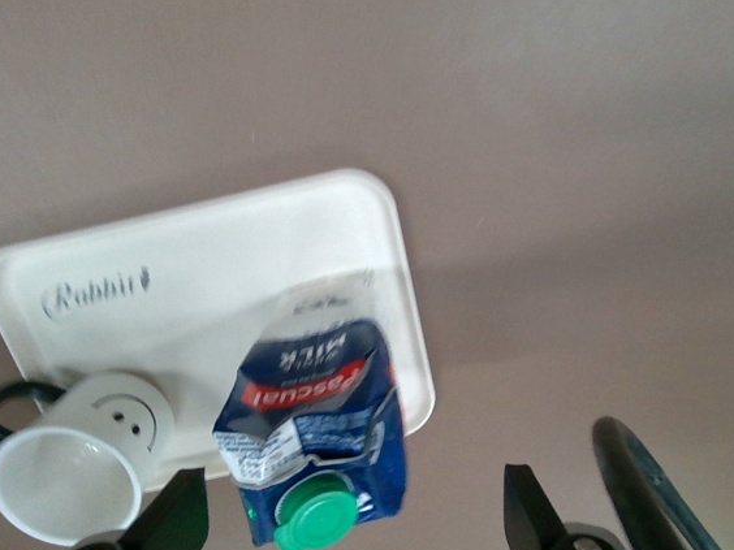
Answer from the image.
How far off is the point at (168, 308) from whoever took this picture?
39 cm from the camera.
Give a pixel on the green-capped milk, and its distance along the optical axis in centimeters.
(314, 420), 21 cm
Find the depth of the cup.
The cup sits about 37 cm away.
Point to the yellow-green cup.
I'd need a view that shows the yellow-green cup, and this one doesn't.
